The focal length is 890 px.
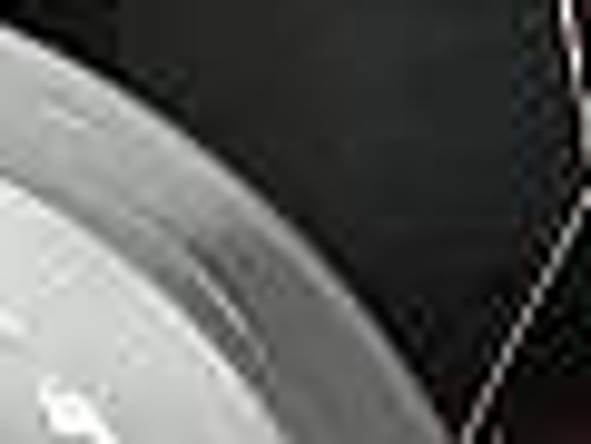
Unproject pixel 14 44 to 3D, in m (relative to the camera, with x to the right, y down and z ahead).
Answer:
(-0.040, -0.025, 0.124)

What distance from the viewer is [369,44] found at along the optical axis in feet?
1.404

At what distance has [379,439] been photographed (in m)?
0.121

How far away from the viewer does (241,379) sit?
127 mm

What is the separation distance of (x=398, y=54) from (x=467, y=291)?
0.116 metres

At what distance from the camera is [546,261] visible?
1.271ft

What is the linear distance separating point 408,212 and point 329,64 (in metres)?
0.083

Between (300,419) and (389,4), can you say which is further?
(389,4)

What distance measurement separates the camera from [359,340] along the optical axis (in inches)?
4.74

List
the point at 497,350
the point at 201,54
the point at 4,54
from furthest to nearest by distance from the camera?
the point at 201,54, the point at 497,350, the point at 4,54

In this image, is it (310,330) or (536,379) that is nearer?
(310,330)

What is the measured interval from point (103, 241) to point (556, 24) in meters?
0.327

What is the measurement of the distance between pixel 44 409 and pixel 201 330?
0.036 metres

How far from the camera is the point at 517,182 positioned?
397mm

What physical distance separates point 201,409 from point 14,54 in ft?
0.194

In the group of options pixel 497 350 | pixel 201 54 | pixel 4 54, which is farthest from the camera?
pixel 201 54

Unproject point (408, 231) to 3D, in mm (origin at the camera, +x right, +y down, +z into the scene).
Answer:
(50, 4, 405)

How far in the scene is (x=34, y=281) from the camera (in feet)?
0.454

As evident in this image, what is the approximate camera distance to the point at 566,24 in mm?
408

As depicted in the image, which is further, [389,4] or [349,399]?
[389,4]

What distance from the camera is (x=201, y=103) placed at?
44.6 cm

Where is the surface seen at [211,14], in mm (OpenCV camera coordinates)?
(-43, -106, 453)
